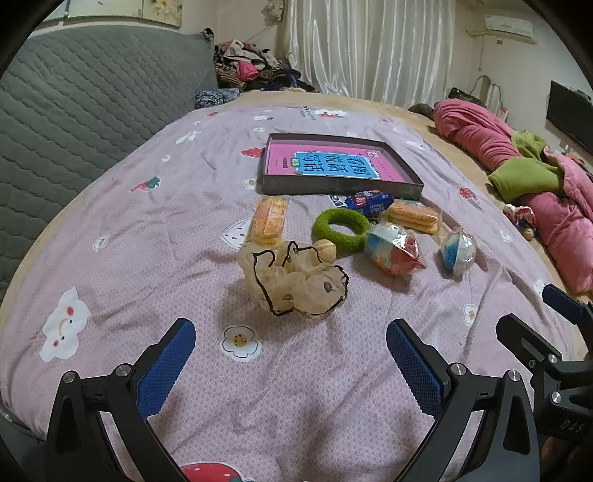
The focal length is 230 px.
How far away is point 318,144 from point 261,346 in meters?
0.501

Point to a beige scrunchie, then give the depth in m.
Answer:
(297, 282), 0.178 m

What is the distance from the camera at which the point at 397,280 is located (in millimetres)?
236

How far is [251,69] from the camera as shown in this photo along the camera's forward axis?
1331 mm

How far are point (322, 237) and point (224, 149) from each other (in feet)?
1.228

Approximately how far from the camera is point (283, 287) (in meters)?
0.170

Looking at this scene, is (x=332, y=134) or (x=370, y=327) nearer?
(x=370, y=327)

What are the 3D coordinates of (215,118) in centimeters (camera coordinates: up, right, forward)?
(49.2, -28.0, 68.9)

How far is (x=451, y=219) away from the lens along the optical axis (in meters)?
0.315

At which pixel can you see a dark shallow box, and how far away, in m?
(341, 190), 0.378 m

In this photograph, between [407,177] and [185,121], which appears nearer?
[407,177]

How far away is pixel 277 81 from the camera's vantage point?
1.545 meters

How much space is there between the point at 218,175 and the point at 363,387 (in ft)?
1.333

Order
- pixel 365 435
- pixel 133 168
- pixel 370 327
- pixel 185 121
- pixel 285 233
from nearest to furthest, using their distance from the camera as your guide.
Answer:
pixel 365 435, pixel 370 327, pixel 285 233, pixel 133 168, pixel 185 121

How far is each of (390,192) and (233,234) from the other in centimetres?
28.7

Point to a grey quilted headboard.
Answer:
[82,111]

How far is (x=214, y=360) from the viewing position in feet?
0.571

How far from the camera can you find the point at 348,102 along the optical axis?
3.896ft

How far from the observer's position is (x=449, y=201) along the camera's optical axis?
38.3cm

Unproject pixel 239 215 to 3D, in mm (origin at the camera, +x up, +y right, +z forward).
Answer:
(54, -74, 313)

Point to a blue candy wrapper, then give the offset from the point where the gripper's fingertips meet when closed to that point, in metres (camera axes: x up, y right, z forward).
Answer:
(369,202), offset (0.109, 0.110, 0.181)

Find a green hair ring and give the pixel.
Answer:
(341, 231)
